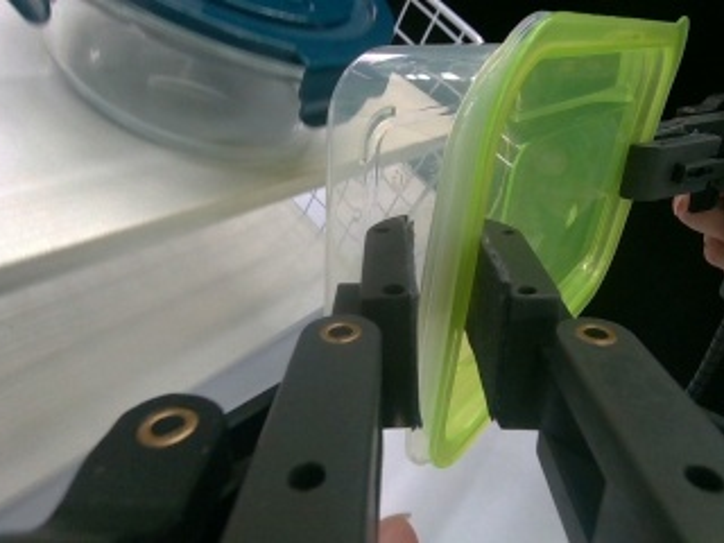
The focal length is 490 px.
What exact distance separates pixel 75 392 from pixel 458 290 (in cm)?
30.1

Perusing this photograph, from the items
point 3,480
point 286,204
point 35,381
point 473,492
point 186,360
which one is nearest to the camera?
point 3,480

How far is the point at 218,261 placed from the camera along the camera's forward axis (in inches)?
16.72

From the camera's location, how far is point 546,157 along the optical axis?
0.581 feet

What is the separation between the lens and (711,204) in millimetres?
226

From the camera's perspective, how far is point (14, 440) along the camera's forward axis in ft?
0.957

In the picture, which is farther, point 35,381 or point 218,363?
point 218,363

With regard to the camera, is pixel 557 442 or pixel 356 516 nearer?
pixel 356 516

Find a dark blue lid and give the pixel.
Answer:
[265,28]

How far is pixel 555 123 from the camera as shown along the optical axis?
0.171 metres

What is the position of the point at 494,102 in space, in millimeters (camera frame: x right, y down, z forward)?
(26, -32, 92)

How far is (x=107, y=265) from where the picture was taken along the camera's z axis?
1.248 feet

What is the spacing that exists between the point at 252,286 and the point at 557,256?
0.924 ft

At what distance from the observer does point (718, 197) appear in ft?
0.738

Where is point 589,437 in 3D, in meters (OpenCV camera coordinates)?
(0.029, 0.022, 0.061)

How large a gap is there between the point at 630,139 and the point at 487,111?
5.10 inches

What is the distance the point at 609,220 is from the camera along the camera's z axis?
7.98 inches

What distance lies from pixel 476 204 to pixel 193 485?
0.226ft
